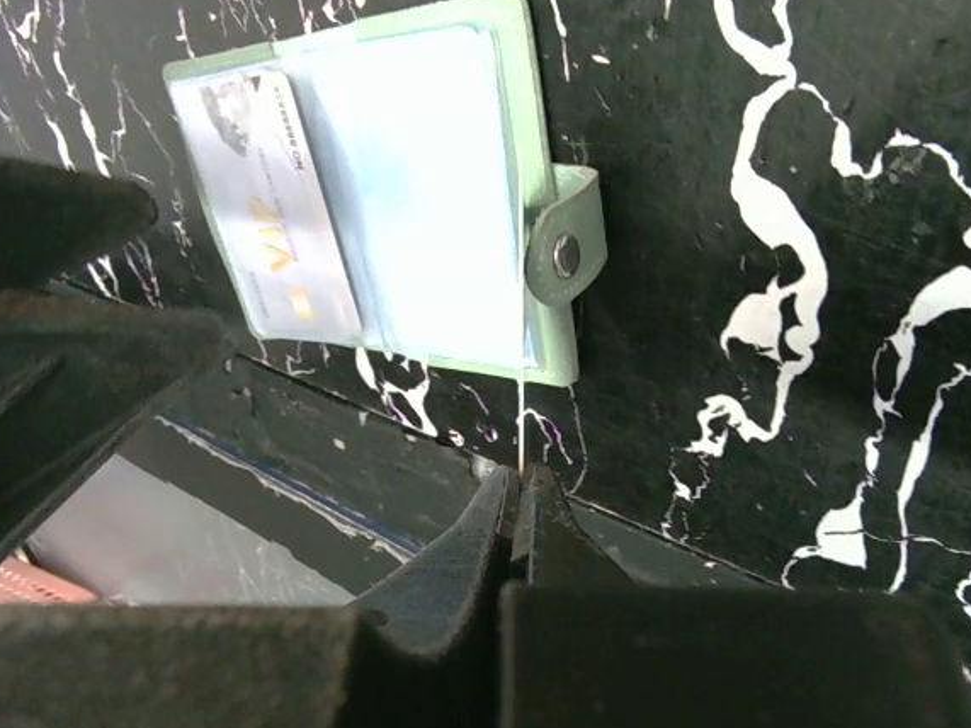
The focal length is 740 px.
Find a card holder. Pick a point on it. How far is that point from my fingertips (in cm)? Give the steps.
Where the fingertips would meet: at (520, 481), depth ≈ 14.9 cm
Card holder: at (434, 198), depth ≈ 20.8 cm
Forward = object depth - fingertip depth = 20.8 - 14.9 = 5.9 cm
Right of the fingertips ≈ -2.7 cm
Down from the fingertips ≈ -7.3 cm
Distance = √(forward² + right² + down²) = √(5.9² + (-2.7)² + (-7.3)²) = 9.8 cm
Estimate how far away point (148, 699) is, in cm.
3.0
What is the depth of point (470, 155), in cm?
19.5
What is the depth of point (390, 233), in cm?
22.5
